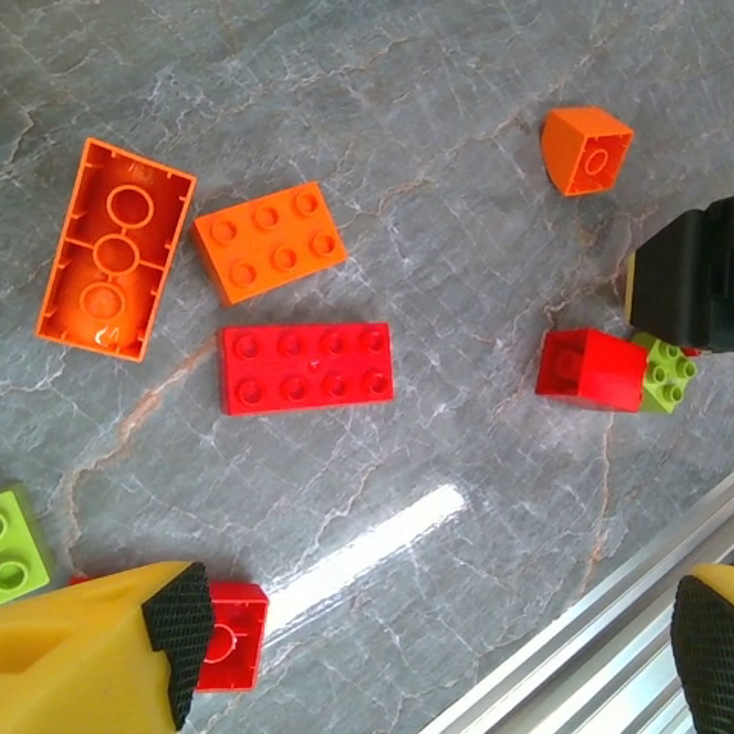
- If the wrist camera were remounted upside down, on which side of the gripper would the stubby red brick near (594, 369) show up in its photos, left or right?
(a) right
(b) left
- b
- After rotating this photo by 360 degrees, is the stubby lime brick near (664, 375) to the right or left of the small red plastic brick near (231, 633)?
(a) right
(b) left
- a
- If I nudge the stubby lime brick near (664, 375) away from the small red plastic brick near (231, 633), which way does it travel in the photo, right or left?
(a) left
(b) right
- b
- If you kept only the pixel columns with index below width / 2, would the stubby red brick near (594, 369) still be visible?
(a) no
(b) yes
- a
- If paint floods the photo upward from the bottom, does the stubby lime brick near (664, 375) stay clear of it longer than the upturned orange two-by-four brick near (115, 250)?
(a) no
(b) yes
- a
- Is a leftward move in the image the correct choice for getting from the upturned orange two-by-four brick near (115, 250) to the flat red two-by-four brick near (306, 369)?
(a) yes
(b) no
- b
